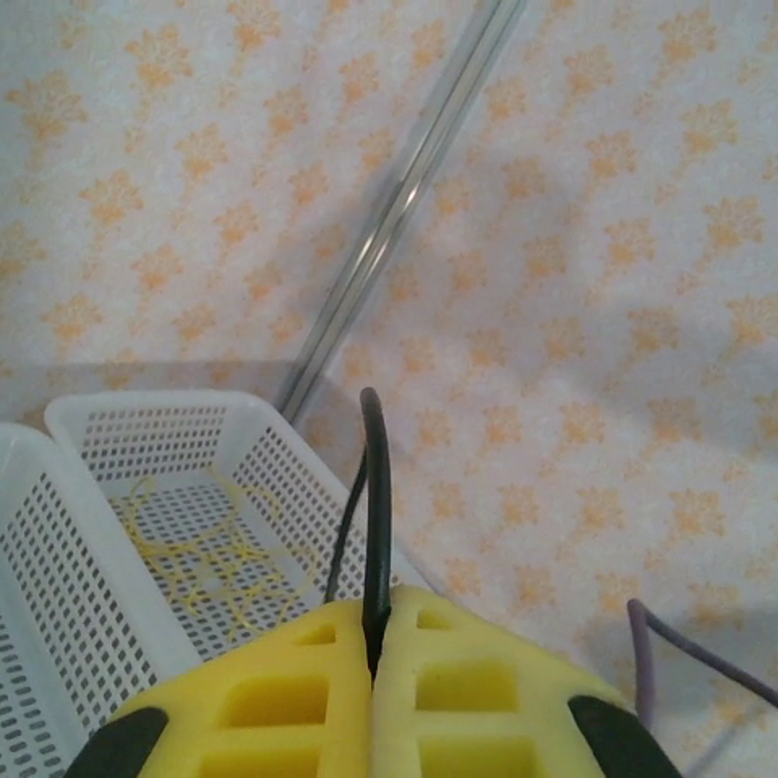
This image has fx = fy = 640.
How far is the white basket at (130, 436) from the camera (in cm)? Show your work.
Real size ≈ 19.4 cm
Edge pixels: (141, 532), (293, 430)
Apparent size = sqrt((293 - 141)^2 + (532 - 430)^2) = 183 px
Depth = focal length * real size / apparent size = 640 * 19.4 / 183 = 67.8 cm
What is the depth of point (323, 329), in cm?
86.7
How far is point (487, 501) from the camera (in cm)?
76.4
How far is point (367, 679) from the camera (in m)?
0.067
